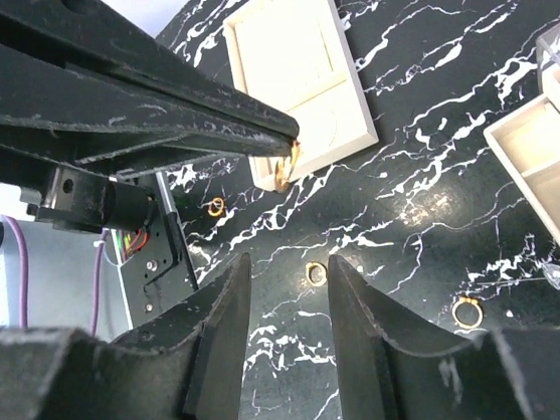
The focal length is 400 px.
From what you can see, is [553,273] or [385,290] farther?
[385,290]

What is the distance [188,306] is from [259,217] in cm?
34.9

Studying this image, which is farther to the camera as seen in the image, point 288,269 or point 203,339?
point 288,269

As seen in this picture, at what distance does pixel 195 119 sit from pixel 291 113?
12.69 inches

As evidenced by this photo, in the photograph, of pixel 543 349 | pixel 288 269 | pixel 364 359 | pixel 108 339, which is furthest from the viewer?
pixel 108 339

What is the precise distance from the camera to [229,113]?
0.431 ft

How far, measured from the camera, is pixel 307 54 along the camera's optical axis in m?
0.42

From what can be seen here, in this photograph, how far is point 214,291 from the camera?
4.11 inches

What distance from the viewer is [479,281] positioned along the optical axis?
1.002 ft

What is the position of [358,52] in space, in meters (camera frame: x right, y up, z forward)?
(0.081, 0.163, 0.404)

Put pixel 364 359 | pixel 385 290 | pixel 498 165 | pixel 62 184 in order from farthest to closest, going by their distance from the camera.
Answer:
pixel 385 290
pixel 498 165
pixel 62 184
pixel 364 359

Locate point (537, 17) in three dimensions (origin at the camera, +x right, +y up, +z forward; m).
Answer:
(0.211, 0.158, 0.312)

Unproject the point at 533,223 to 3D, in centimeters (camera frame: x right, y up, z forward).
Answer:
(19.3, -1.0, 29.1)

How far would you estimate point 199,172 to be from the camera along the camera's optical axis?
51.2 cm

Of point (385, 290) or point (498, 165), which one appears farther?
point (385, 290)

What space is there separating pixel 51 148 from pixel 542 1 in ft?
1.22

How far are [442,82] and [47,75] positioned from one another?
33.0 cm

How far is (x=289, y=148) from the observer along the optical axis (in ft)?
0.48

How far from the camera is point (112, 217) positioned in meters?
0.49

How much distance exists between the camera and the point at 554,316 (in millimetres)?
274

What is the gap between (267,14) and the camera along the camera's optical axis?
18.40 inches

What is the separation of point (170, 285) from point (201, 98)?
41.4 centimetres

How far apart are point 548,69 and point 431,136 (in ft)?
0.37
